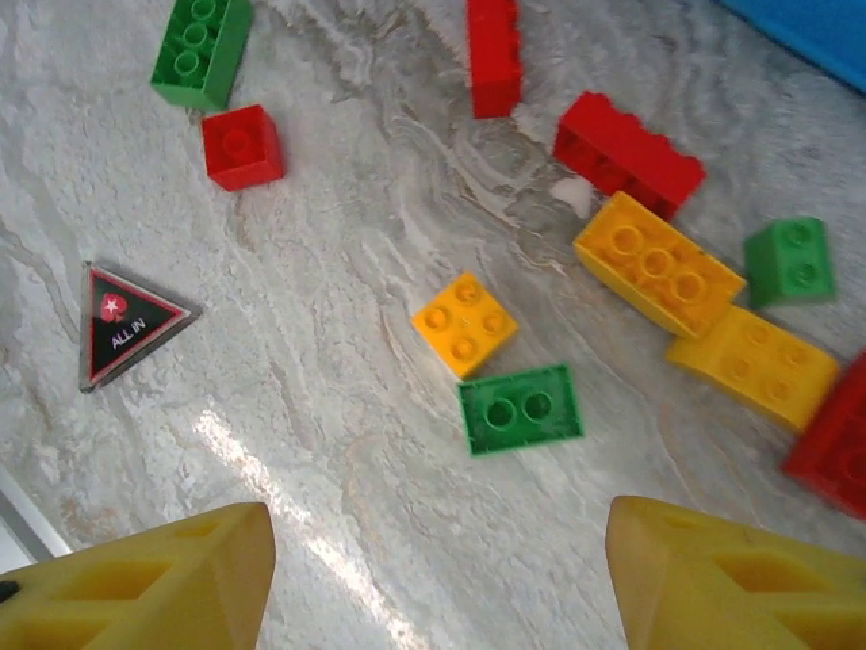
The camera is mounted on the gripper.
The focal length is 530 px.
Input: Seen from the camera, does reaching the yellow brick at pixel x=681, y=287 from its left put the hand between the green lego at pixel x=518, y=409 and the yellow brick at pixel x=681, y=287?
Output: yes
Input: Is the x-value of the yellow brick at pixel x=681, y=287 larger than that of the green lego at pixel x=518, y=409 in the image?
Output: yes
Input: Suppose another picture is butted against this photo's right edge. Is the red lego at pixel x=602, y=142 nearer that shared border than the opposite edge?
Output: yes
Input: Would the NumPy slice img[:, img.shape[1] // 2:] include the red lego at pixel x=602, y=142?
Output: yes
